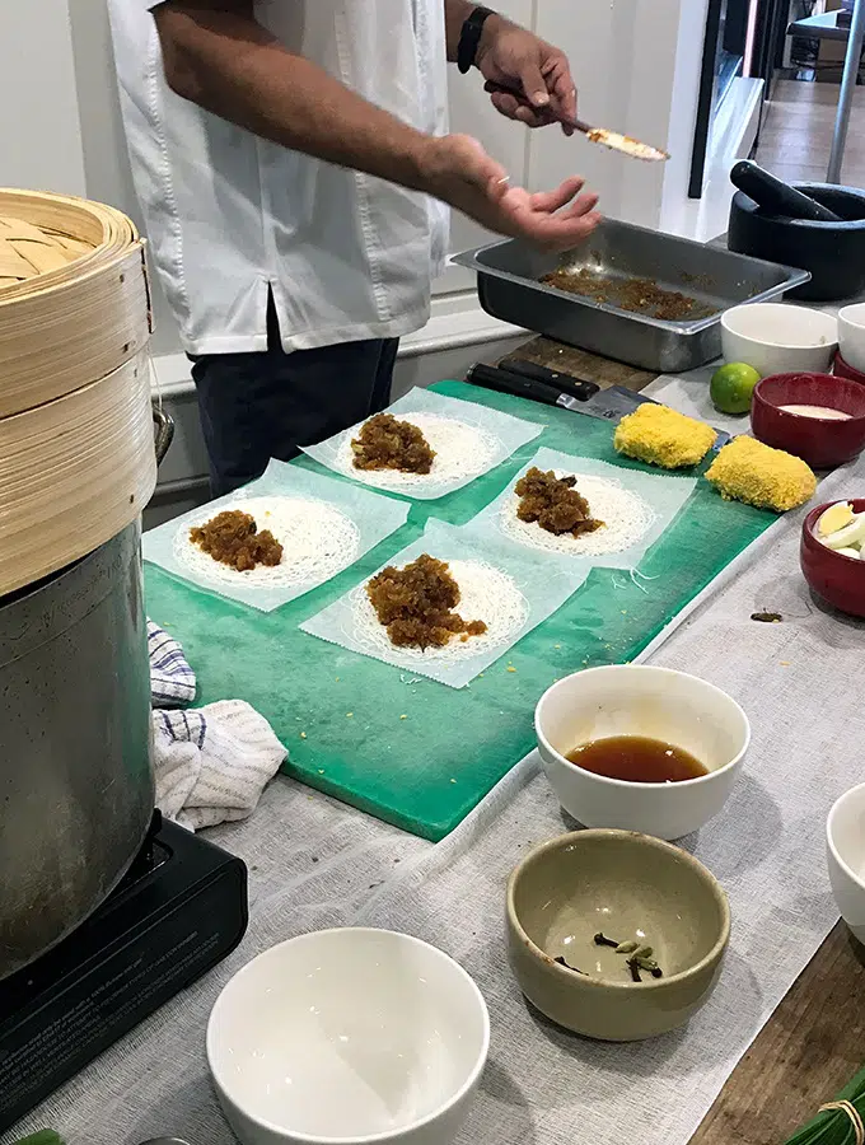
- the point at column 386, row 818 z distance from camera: 1.42m.
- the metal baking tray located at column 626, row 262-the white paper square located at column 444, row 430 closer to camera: The white paper square.
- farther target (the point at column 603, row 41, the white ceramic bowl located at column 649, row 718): The point at column 603, row 41.
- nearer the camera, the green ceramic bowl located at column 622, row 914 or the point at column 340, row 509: The green ceramic bowl located at column 622, row 914.
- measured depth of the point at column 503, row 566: 1.70m.
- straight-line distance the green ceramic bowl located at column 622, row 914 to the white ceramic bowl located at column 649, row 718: 0.19m.
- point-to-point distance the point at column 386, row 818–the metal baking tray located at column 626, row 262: 1.07m.
